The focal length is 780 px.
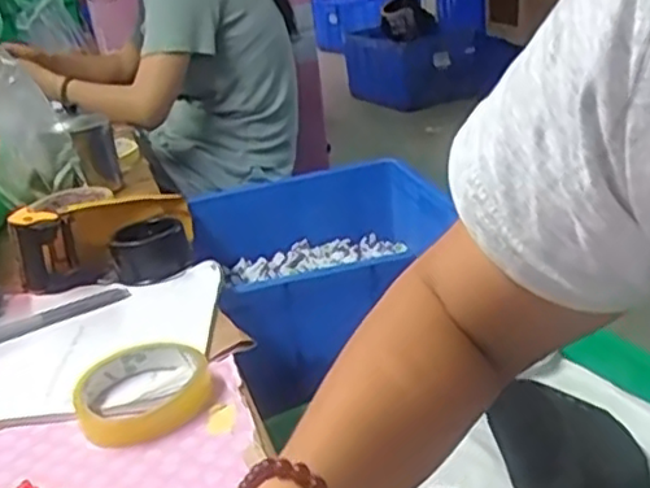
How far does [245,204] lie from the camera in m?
1.589

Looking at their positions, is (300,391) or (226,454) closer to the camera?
(226,454)

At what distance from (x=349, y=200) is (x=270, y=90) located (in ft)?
0.972

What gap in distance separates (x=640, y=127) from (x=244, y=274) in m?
1.294

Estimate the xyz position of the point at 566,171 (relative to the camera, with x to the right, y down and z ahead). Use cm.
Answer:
(8.4, -2.5, 27.4)

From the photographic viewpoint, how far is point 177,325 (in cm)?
75.9

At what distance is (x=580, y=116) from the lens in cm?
25.4

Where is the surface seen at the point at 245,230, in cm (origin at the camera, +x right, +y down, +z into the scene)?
(-15.8, -2.7, 156.5)

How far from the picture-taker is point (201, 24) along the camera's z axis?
1550 millimetres

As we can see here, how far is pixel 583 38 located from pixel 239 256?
1.311 meters

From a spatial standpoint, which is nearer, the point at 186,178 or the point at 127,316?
the point at 127,316

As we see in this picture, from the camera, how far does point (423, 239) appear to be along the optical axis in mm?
1604

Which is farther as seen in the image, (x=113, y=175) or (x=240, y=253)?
(x=240, y=253)

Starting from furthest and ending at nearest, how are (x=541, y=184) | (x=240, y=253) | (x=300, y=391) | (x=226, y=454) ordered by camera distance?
1. (x=240, y=253)
2. (x=300, y=391)
3. (x=226, y=454)
4. (x=541, y=184)

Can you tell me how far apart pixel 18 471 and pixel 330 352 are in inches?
28.47

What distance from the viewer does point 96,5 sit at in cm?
238.1

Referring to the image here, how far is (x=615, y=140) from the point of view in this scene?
0.246 m

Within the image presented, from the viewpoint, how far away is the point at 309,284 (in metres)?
1.104

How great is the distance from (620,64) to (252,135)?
145.4 centimetres

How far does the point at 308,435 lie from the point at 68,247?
51.4 cm

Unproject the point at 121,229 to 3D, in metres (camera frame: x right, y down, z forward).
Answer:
(-0.211, -0.015, 0.809)

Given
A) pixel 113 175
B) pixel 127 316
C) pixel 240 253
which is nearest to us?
pixel 127 316

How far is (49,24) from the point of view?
223.3cm
